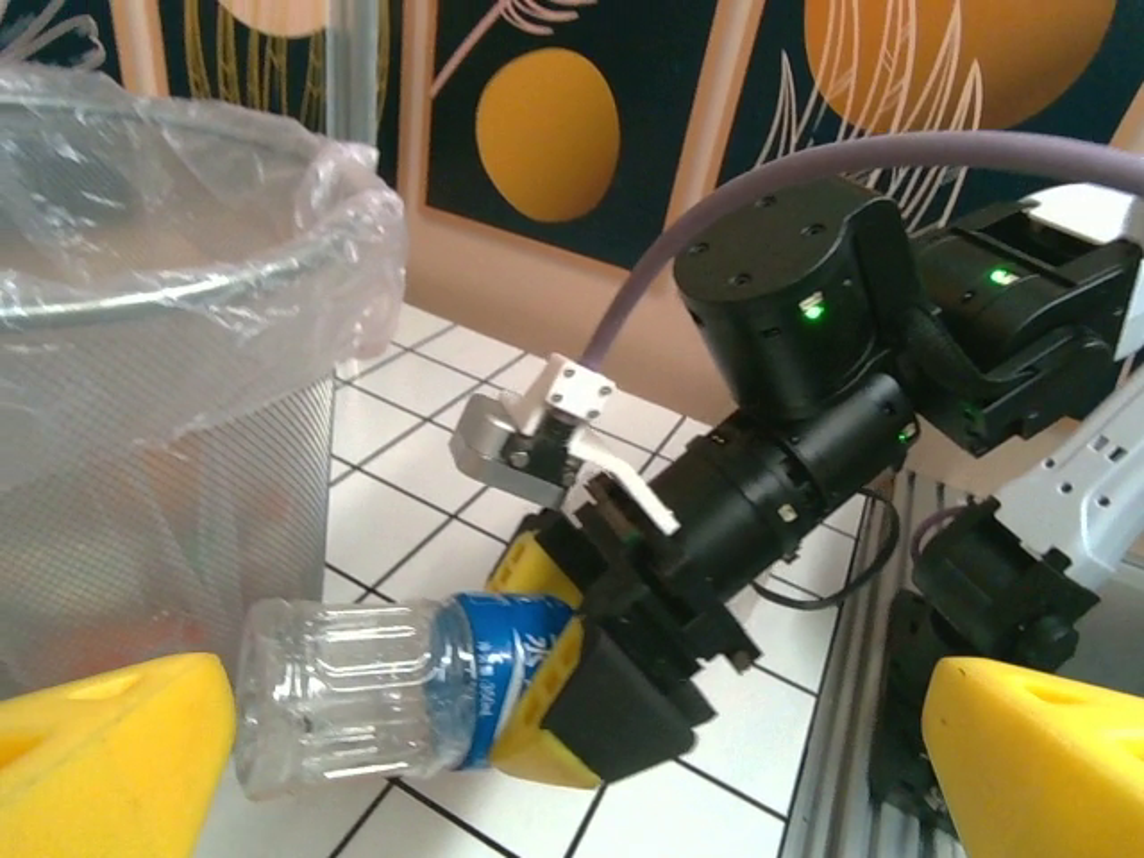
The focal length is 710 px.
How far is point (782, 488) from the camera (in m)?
0.26
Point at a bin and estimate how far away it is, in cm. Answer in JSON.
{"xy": [204, 251], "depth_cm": 40.2}
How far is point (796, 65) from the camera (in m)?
0.64
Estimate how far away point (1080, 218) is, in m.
0.27
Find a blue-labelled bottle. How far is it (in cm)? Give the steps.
Location: (406, 689)
Edge pixels: (400, 605), (405, 776)
Span in pixels = √((405 - 400)² + (776 - 605)²) = 171 px
Physical span ≈ 5.8 cm
Distance from the camera = focal length · physical span / span in pixels = 710 · 5.8 / 171 = 24.1 cm
